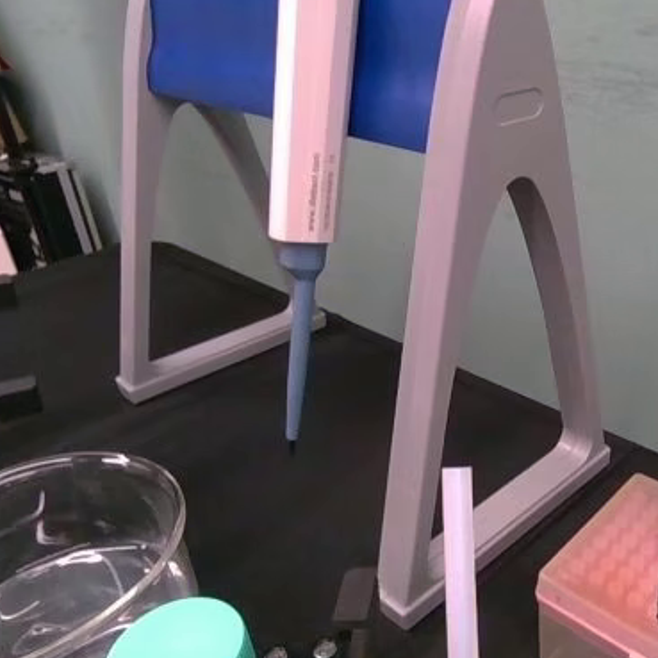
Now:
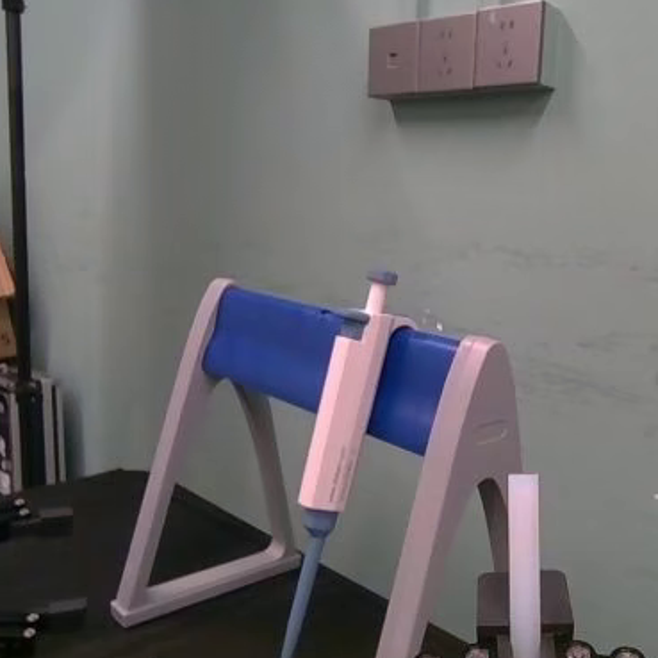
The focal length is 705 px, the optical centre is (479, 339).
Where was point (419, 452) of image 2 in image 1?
[421, 147]
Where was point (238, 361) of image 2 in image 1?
[186, 71]
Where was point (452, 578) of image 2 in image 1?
[503, 329]
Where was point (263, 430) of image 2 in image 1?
[248, 168]
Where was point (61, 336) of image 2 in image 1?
[63, 114]
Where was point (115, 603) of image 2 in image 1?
[119, 379]
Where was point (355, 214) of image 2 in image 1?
out of view
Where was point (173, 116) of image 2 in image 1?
out of view
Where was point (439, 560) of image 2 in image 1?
[461, 293]
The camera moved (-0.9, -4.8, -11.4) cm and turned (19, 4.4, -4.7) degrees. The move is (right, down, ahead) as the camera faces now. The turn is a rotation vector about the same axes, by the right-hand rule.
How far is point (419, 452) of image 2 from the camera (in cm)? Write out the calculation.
Match in image 1: (421, 147)
Lens distortion: small
With the camera's turn undone = (421, 147) rotated by (-19, -4.4, 4.7) degrees = (375, 378)
Parallax in y = 378 - 452 = -74 px
Pixels from centre = 378 - 339 = 39 px
Depth = (focal length * move down - pixels from centre * move ahead) / parallax = (705 * (-4.8) - 39 * (-11.4)) / (-74) = (-3384 - (-444.6)) / (-74) = -2939.4 / (-74) = 39.7 cm
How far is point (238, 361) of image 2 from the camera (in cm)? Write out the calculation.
Match in image 1: (186, 71)
Lens distortion: small
With the camera's turn undone = (186, 71) rotated by (-19, -4.4, 4.7) degrees = (157, 288)
Parallax in x = 157 - 238 = -81 px
Pixels from centre = 157 - 479 = -322 px
Depth = (focal length * move right - pixels from centre * move ahead) / parallax = (705 * (-0.9) - (-322) * (-11.4)) / (-81) = (-634.5 - 3670.8) / (-81) = -4305.3 / (-81) = 53.2 cm
